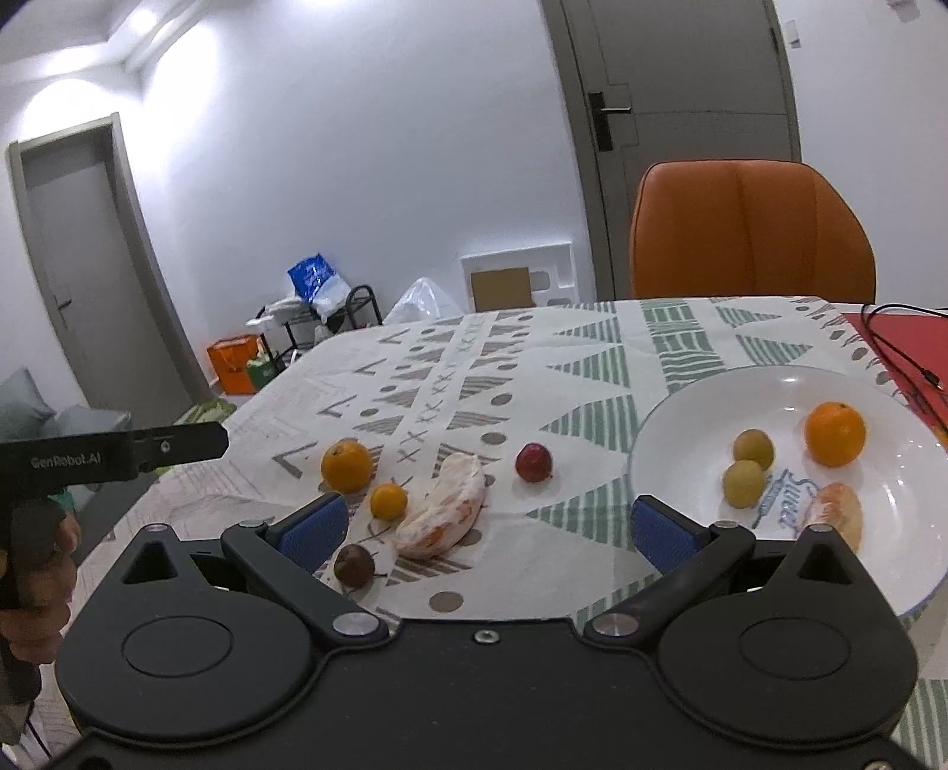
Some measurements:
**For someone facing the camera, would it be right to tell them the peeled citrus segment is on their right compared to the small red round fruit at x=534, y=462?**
No

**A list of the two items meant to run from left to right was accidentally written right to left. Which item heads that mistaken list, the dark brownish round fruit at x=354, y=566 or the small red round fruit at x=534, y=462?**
The small red round fruit

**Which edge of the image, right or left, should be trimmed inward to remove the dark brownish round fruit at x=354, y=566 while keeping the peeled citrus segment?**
Left

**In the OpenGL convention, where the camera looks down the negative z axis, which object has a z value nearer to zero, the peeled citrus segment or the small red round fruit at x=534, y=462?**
The peeled citrus segment

